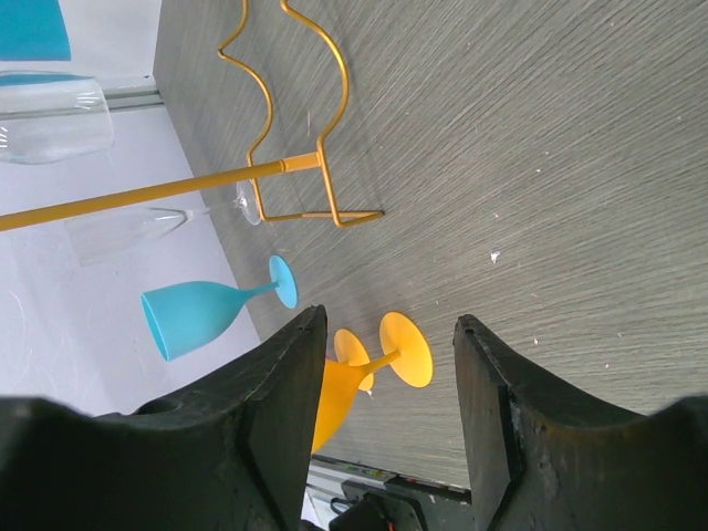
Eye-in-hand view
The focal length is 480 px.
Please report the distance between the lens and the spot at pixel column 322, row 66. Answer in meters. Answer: Approximately 0.42 meters.
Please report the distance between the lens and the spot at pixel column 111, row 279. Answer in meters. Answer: Approximately 0.83 meters.
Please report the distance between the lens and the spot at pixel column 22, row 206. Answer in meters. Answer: Approximately 0.81 meters.
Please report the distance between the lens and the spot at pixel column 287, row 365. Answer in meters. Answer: Approximately 0.10 meters.
